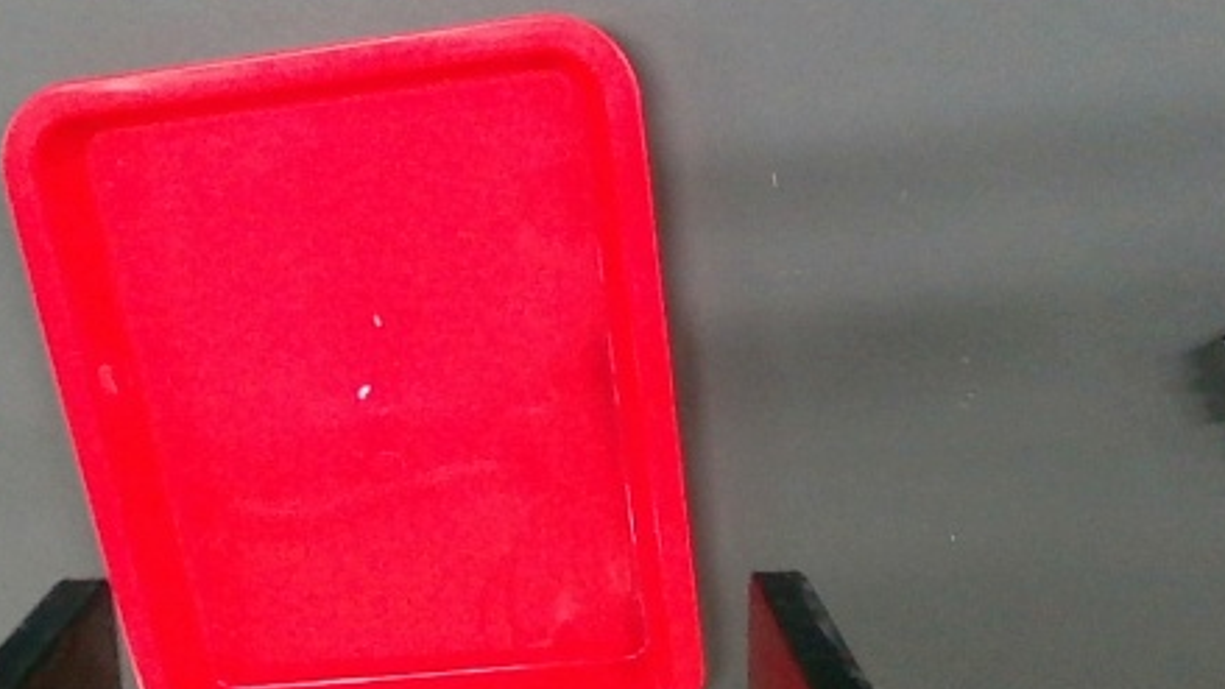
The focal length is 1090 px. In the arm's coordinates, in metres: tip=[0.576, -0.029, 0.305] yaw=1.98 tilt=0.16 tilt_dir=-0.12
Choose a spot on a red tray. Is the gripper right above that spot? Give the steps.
Red tray: at (361, 450)
Spot straight below the gripper: (539, 222)
Gap right in the image ≈ -0.083 m
Gap up in the image ≈ -0.108 m
Image right, in the arm's axes = (cos(yaw), sin(yaw)) = (cos(1.98), sin(1.98)) = (-0.398, 0.917)
Image up, in the arm's axes = (-sin(yaw), cos(yaw)) = (-0.917, -0.398)
Move = gap right * image right + gap up * image up = -0.083 * (-0.398, 0.917) + (-0.108) * (-0.917, -0.398) = (0.132, -0.033) m
Goal = tip + move = (0.576, -0.029) + (0.132, -0.033) = (0.708, -0.062) m
Distance to move = sqrt(0.132^2 + (-0.033)^2) = 0.136 m
Lined up (within 0.02 m)? 0.136 >= 0.02, so no
